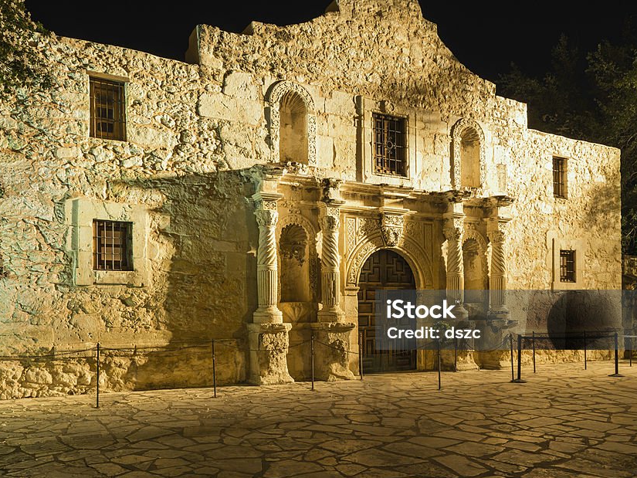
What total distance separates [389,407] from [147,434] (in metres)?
3.56

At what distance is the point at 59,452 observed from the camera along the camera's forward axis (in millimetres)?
6134

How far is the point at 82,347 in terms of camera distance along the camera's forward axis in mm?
9826

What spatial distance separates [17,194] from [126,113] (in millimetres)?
2354

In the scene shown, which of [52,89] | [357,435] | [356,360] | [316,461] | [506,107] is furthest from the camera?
[506,107]

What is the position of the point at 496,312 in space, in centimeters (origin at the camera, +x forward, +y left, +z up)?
(1418, -420, -173)

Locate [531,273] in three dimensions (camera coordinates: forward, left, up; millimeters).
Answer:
(15582, -5507, -896)

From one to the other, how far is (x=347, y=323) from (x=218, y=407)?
4.05 metres

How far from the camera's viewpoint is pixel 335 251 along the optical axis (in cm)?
1212

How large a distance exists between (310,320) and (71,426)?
5653 mm

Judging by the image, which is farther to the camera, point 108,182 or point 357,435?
point 108,182

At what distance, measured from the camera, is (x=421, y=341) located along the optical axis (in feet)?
45.0

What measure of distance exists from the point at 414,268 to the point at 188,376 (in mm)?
5857

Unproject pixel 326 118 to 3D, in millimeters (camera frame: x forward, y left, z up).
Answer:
(12743, -163, 2591)

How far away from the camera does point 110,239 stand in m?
10.4

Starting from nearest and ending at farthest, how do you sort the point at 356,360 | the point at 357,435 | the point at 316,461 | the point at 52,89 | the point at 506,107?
1. the point at 316,461
2. the point at 357,435
3. the point at 52,89
4. the point at 356,360
5. the point at 506,107

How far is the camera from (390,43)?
13.7 meters

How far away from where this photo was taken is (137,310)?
10.4m

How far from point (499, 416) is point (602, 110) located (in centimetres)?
1729

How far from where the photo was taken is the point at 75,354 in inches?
383

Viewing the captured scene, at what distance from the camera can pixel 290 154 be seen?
1270 centimetres

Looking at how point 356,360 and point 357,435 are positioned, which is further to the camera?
point 356,360

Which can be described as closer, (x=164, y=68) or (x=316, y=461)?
(x=316, y=461)
